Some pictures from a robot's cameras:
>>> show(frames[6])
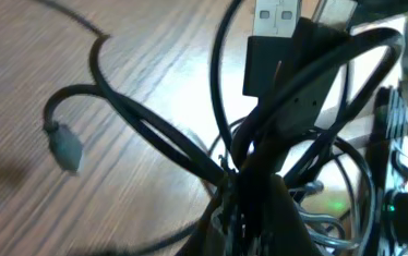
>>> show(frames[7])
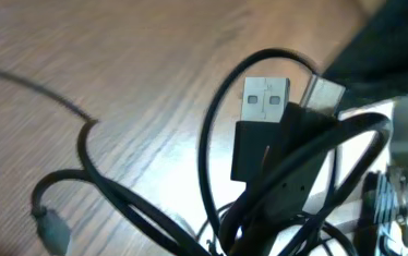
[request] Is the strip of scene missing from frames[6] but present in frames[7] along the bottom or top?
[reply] top
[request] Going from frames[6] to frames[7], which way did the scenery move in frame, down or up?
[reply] down
